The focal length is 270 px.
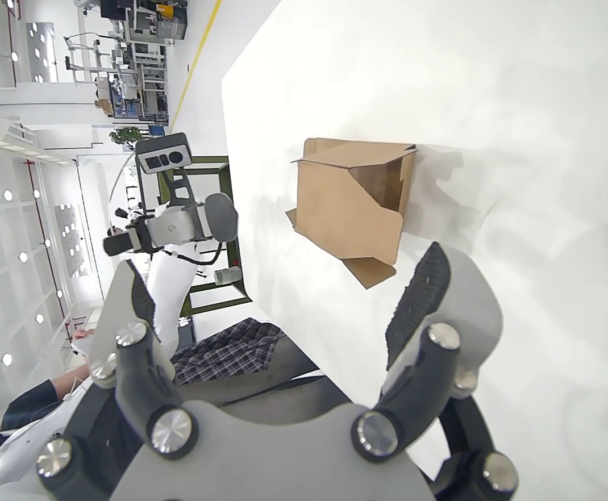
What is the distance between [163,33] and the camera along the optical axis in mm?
3168

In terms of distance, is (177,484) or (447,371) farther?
(447,371)

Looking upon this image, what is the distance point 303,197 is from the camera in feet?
0.88

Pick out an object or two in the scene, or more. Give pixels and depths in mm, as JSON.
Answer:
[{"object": "carton", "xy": [348, 208], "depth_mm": 220}]

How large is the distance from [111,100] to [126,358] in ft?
19.53

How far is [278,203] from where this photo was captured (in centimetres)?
53.4

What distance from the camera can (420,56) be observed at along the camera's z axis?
0.22 metres

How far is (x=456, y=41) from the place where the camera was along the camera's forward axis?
19.7 cm

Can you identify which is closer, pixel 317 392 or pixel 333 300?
pixel 333 300

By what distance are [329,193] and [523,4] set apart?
174 millimetres

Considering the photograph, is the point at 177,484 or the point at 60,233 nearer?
the point at 177,484

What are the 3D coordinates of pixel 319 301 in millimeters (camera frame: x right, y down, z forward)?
(21, 87, 470)

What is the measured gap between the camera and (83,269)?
5.29 m

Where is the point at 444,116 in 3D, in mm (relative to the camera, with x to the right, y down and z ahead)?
(111, -107, 219)

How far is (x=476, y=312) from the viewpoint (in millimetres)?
77

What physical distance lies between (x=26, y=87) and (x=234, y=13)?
5071mm

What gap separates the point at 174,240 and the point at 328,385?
0.69 m

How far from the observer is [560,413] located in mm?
186
